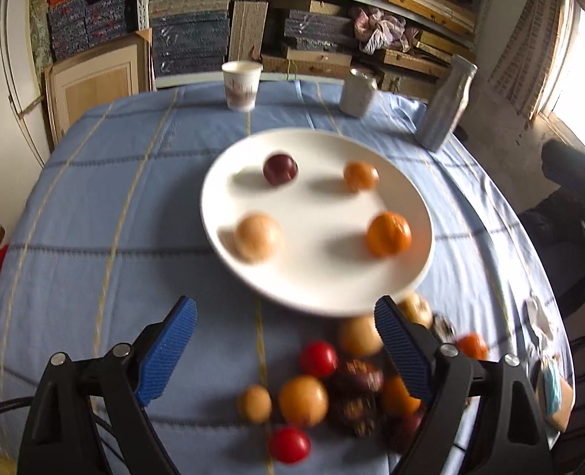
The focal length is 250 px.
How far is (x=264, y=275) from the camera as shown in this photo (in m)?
0.216

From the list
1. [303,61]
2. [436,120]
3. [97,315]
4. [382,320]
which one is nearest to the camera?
[382,320]

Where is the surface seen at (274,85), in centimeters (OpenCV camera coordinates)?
(-3.8, -33.2, 47.2)

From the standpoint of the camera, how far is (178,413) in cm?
14.9

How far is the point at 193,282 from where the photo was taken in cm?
21.7

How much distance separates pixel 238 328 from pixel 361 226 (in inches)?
6.75

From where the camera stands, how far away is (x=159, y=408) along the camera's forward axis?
0.482ft

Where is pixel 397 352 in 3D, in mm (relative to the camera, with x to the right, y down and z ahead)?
(43, 46, 87)

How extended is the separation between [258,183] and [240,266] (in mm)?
125

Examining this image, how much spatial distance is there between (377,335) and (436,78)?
158.6cm

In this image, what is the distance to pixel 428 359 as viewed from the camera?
6.7 cm

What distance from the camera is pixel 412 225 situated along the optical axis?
0.269 m

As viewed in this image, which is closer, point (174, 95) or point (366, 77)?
point (366, 77)

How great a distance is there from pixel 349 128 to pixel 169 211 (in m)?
0.339

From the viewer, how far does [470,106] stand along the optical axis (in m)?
1.187

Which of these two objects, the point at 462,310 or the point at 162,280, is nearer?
the point at 162,280

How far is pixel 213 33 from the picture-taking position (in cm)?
84.6

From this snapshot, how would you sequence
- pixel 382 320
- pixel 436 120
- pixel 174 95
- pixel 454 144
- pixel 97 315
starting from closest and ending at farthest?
pixel 382 320 < pixel 97 315 < pixel 436 120 < pixel 174 95 < pixel 454 144

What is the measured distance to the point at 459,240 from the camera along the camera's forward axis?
299mm

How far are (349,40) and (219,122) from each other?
3.585 feet

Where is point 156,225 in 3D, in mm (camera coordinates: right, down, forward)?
(-149, -13, 245)

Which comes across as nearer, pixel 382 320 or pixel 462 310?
pixel 382 320

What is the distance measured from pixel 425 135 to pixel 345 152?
9.04 inches
